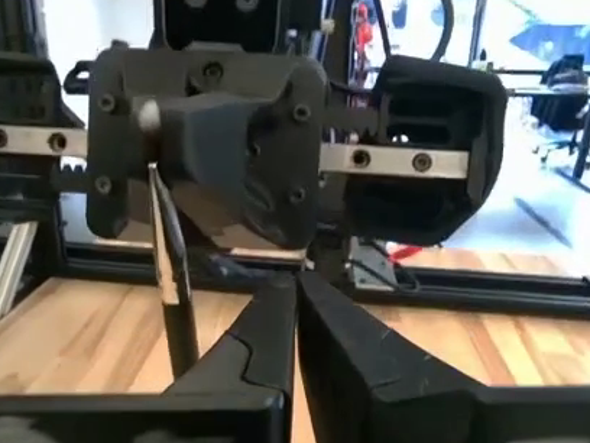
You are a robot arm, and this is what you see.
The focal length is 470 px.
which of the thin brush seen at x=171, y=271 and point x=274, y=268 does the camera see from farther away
Point x=274, y=268 lies farther out.
